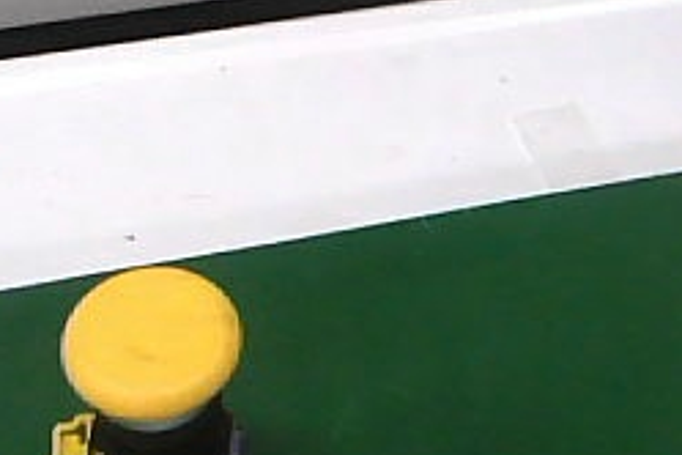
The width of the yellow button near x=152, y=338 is 3.5 cm.
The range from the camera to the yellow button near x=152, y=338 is 27.5 cm.
